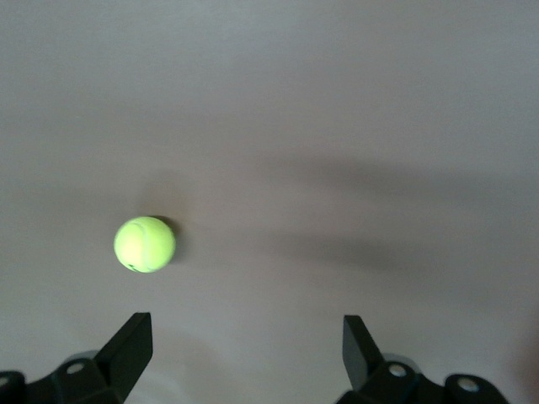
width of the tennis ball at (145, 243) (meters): 0.067
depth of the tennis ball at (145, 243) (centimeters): 36.5
